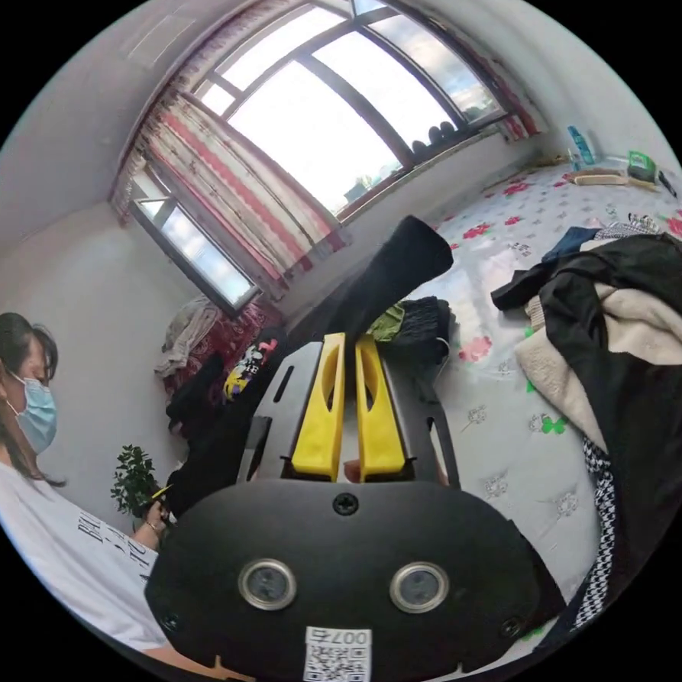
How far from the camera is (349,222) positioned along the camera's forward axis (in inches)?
51.78

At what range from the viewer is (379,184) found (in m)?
1.28

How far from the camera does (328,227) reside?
1355mm

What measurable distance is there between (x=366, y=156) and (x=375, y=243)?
0.75m

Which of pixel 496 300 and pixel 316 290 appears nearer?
pixel 496 300

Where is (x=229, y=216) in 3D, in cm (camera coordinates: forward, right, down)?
(131.4, -83.3, -92.8)

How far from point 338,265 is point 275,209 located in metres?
0.61

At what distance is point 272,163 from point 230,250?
2.401ft

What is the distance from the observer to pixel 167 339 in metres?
1.34

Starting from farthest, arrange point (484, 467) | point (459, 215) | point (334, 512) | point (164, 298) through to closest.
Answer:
point (164, 298), point (459, 215), point (484, 467), point (334, 512)

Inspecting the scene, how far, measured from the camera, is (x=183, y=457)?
1.14m

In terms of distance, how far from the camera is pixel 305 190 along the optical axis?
4.151ft

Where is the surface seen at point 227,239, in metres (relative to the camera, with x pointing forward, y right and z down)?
(1.400, -0.874, -0.777)

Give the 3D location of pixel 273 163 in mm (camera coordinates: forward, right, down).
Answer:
(1170, -482, -1261)

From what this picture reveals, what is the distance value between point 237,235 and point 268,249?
274 millimetres

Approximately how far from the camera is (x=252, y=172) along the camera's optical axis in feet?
3.78

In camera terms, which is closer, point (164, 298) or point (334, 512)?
point (334, 512)

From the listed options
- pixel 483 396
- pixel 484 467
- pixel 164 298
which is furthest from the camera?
pixel 164 298

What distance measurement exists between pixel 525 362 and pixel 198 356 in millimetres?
1567

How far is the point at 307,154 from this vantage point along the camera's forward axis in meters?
1.26

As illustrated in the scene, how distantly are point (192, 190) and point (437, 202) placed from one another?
1.80 m

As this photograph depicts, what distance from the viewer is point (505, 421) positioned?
30.6cm

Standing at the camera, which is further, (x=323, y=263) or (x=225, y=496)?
(x=323, y=263)
